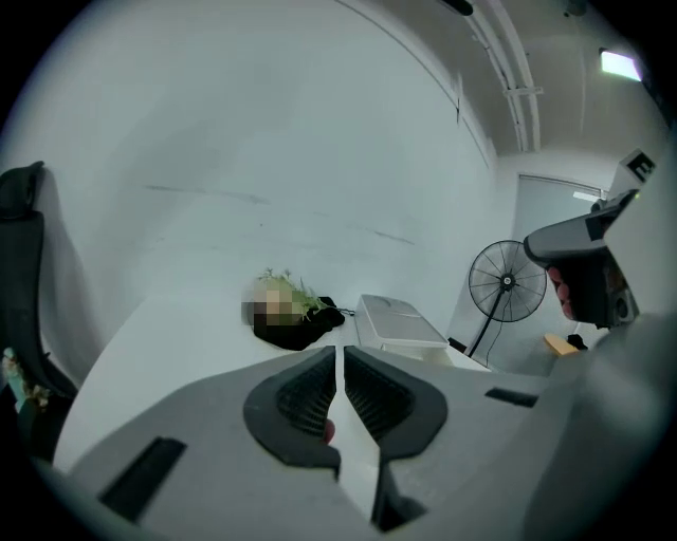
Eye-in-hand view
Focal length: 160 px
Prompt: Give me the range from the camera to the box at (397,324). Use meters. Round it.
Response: 0.39 meters

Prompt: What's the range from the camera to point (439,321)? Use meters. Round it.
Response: 1.36 meters

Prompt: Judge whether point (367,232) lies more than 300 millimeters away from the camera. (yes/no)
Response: yes

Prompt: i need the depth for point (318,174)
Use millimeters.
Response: 443 millimeters

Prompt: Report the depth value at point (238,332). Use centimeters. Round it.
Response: 34 centimeters

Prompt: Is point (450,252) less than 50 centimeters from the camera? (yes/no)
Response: no

